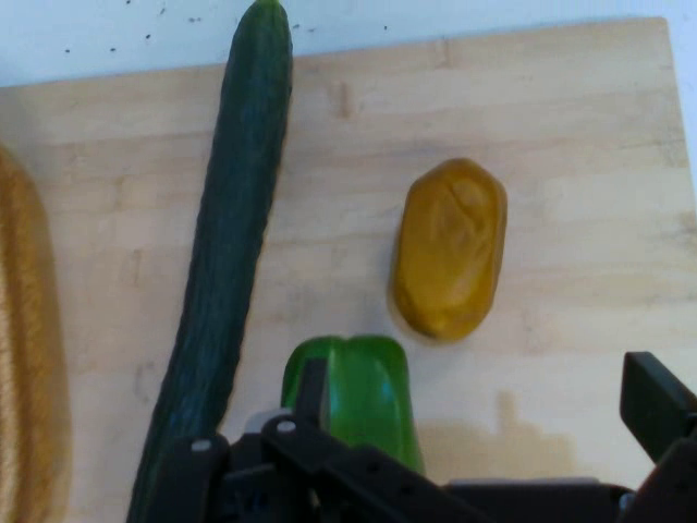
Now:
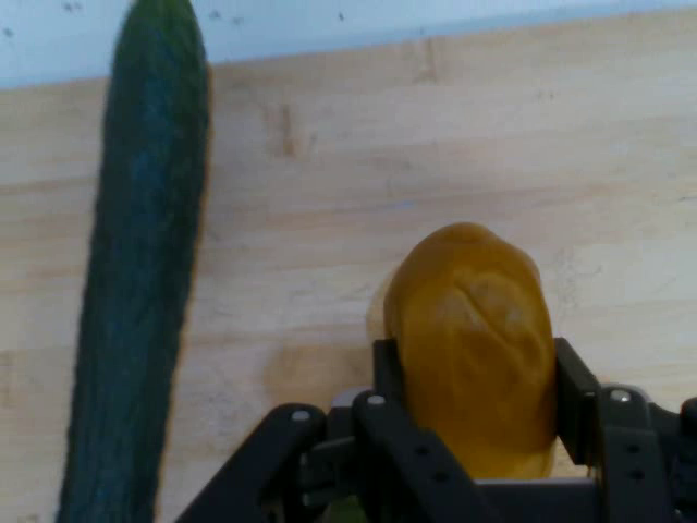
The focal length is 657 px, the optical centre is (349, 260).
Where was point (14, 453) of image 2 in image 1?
[142, 317]
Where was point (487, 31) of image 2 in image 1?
[488, 35]
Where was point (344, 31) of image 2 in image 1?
[386, 35]
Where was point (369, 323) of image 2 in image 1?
[395, 231]
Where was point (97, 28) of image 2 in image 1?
[212, 33]
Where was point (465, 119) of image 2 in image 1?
[470, 94]
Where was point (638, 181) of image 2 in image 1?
[591, 136]
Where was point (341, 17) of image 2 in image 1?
[386, 28]
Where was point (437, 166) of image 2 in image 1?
[448, 125]
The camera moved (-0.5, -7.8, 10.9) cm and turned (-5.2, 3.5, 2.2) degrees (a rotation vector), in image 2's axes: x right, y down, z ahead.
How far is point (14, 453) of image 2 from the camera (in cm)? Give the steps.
In image 1: (142, 317)
Lens distortion: small
Corrected for the turn = (142, 317) rotated by (5.2, -3.5, -2.2) degrees = (99, 267)
Parallax in y = 267 - 453 = -186 px
Pixels from centre = 267 - 260 = 7 px
Depth = (focal length * move down - pixels from centre * move ahead) / parallax = (657 * (-7.8) - 7 * 10.9) / (-186) = (-5124.6 - 76.3) / (-186) = -5200.9 / (-186) = 28.0 cm
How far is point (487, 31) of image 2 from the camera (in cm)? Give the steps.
In image 1: (488, 35)
Lens distortion: small
Corrected for the turn = (488, 35) rotated by (5.2, -3.5, -2.2) degrees = (441, -36)
Parallax in y = -36 - 31 = -67 px
Pixels from centre = -36 - 260 = -296 px
Depth = (focal length * move down - pixels from centre * move ahead) / parallax = (657 * (-7.8) - (-296) * 10.9) / (-67) = (-5124.6 - (-3226.4)) / (-67) = -1898.2 / (-67) = 28.3 cm
